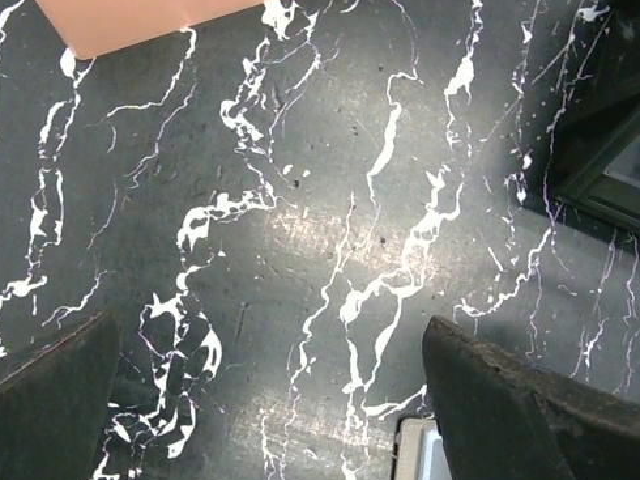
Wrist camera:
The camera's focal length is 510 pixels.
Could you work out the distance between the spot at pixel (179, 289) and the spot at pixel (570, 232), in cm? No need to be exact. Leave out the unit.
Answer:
25
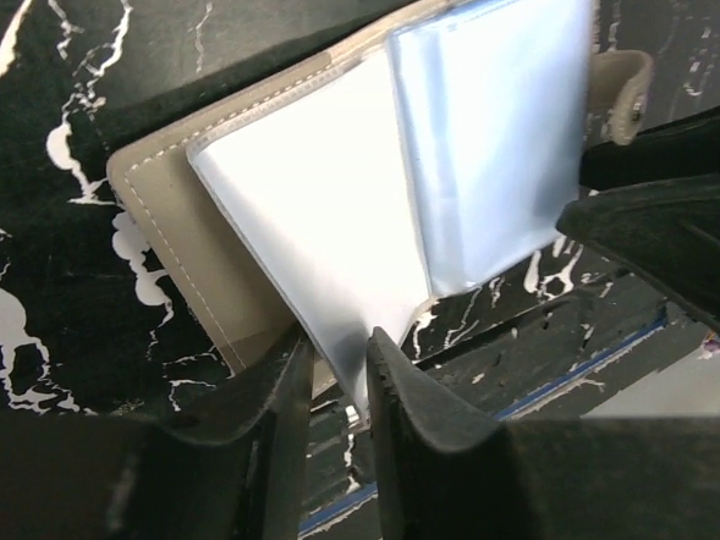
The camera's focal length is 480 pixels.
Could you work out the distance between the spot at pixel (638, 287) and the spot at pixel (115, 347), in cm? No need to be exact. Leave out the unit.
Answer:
29
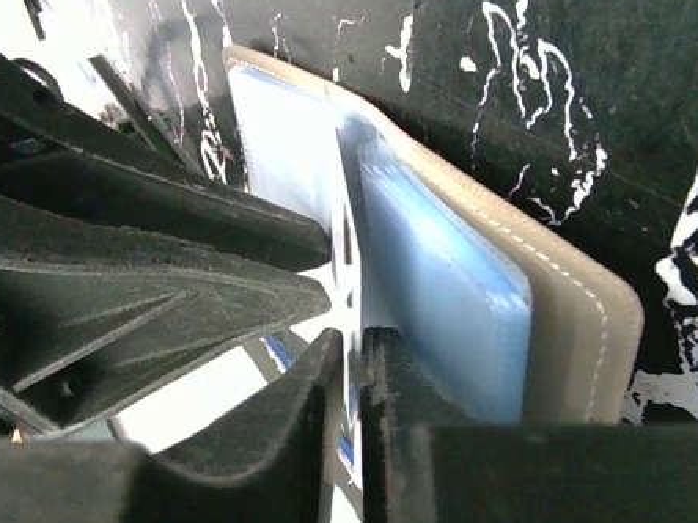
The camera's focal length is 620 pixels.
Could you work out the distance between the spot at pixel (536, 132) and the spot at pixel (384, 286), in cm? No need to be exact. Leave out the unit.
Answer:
6
